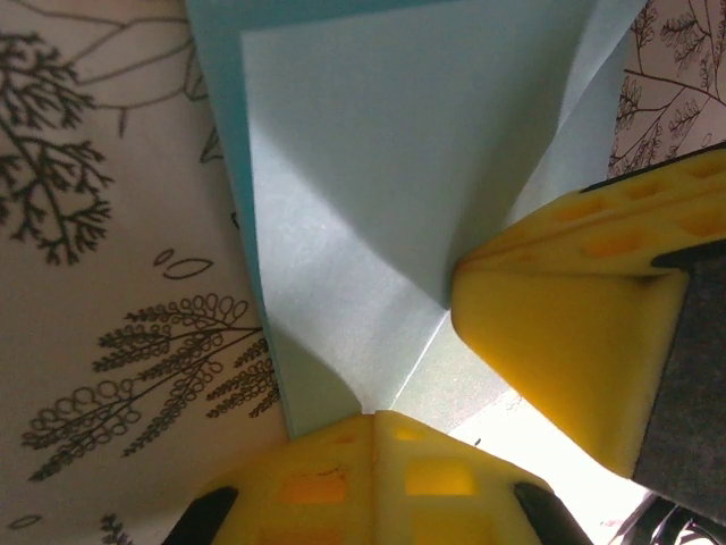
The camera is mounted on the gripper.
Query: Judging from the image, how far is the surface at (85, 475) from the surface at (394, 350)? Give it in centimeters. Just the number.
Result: 5.4
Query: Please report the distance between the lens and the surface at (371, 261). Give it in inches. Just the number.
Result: 3.0
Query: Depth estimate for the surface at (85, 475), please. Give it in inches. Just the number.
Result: 2.4
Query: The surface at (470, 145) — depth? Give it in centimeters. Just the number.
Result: 8.0
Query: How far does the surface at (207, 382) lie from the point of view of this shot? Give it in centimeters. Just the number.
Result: 6.7
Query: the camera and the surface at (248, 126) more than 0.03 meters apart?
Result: Yes.
